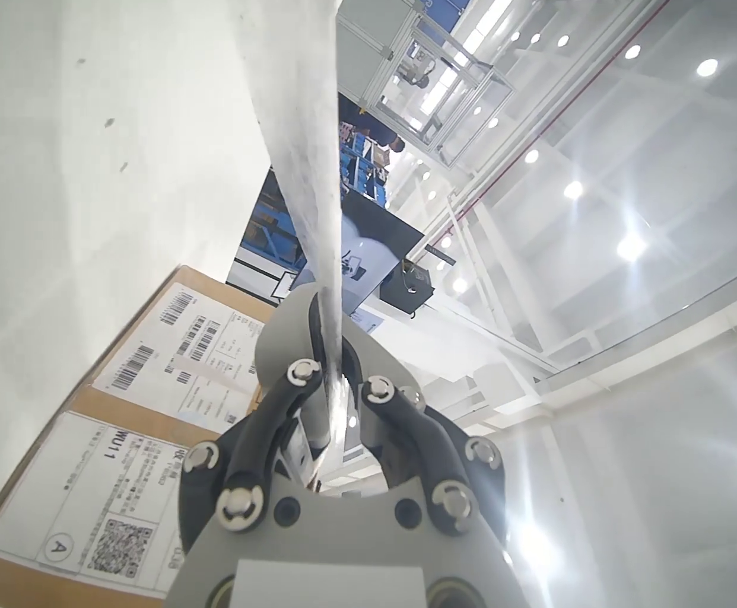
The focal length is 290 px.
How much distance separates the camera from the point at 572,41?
3.937m

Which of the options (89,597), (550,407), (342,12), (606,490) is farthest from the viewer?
(550,407)

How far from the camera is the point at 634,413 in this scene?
11.420 ft

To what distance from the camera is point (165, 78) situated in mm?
102

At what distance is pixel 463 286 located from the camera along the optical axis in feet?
17.280

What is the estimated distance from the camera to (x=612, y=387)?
3804mm

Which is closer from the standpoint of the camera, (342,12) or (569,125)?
(342,12)

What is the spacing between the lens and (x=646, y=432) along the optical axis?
10.860 feet

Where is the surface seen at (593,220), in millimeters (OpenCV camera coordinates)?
(3143, -1168, 4037)

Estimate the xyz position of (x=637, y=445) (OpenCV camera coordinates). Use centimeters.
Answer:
(328.6, 171.5, 336.7)

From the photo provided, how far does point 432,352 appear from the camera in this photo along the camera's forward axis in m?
4.877

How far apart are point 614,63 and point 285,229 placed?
16.845 feet

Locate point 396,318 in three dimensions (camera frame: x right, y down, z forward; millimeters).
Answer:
(436, 232, 4470)

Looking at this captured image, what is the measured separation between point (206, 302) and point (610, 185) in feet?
17.203

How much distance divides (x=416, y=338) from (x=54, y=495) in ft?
15.268

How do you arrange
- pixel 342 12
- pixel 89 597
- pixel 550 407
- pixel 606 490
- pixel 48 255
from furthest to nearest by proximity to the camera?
pixel 550 407
pixel 606 490
pixel 342 12
pixel 89 597
pixel 48 255

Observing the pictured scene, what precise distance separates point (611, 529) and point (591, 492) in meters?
0.453

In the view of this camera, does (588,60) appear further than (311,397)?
Yes

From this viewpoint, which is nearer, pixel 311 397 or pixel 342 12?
pixel 311 397

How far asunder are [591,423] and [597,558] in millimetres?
1703

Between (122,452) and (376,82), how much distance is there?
11.375ft

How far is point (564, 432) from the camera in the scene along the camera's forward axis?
163.89 inches

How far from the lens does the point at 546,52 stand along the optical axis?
4.316m
